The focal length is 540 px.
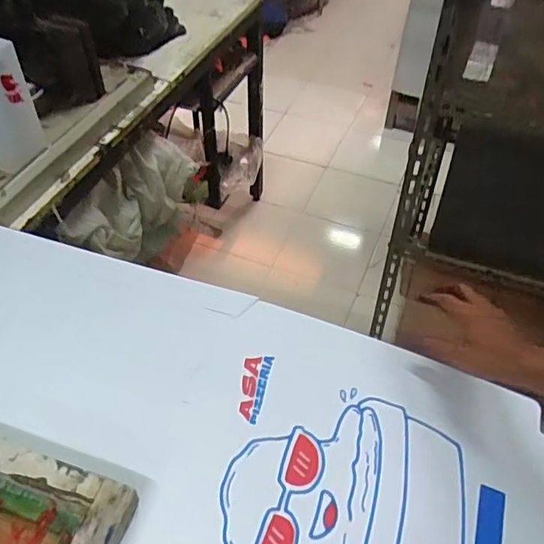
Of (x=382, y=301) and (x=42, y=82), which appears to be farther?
(x=382, y=301)

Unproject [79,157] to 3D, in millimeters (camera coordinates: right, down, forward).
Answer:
(-351, -209, 969)

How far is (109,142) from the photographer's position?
1.01 meters

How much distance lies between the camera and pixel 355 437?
595mm

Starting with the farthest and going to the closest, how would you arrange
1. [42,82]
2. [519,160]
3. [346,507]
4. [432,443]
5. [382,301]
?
[382,301] → [519,160] → [42,82] → [432,443] → [346,507]

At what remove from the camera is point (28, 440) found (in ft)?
1.88

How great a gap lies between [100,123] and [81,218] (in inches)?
7.32

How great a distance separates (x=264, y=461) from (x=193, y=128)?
1.41 m

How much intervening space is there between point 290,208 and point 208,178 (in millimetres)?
475

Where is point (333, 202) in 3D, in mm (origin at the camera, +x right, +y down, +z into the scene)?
(225, -257, 2007)

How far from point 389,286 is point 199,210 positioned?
76.6 centimetres

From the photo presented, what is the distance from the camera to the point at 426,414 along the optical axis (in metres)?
0.62

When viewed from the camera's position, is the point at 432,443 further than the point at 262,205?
No

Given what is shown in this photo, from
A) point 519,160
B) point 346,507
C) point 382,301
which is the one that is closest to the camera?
point 346,507

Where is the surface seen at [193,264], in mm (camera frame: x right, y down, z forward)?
(-257, -24, 1753)

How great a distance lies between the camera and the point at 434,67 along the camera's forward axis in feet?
3.23

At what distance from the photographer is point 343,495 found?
553 mm

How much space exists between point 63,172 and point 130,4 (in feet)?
1.33

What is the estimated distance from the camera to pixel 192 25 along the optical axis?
134.3 centimetres

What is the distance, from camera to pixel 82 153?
3.190 feet

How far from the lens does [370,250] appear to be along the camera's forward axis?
5.821ft

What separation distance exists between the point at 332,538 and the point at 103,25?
1.07 meters

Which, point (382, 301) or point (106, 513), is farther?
point (382, 301)
